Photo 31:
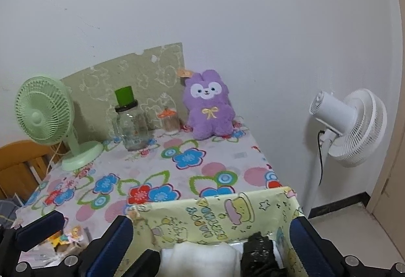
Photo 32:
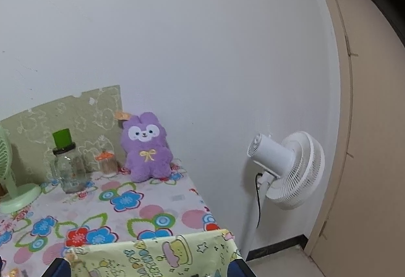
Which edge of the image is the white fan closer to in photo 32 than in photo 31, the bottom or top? Bottom
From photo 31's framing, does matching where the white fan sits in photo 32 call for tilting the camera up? Yes
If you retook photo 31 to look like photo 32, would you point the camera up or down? Up
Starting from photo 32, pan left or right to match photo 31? Left
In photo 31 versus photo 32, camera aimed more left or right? Left
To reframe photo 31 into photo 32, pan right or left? Right
